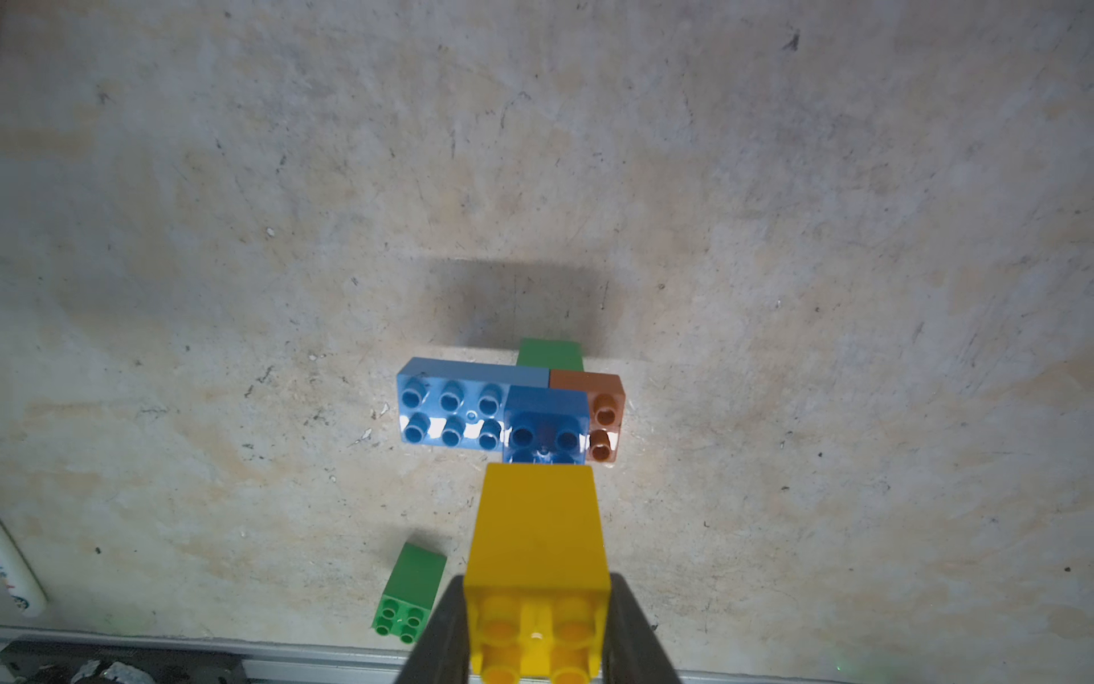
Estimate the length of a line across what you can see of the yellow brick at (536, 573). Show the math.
Actual size ≈ 3.2 cm
Edge pixels: (465, 573), (608, 573)
Apparent size = 608 - 465 = 143 px
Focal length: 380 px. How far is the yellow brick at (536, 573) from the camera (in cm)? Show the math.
Distance from the camera = focal length × actual size / apparent size = 380 × 3.2 / 143 = 8.5 cm
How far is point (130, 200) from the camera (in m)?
0.197
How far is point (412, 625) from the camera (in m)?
0.240
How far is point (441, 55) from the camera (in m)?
0.168
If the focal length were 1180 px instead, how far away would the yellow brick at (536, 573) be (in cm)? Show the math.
Distance from the camera = focal length × actual size / apparent size = 1180 × 3.2 / 143 = 26.4 cm
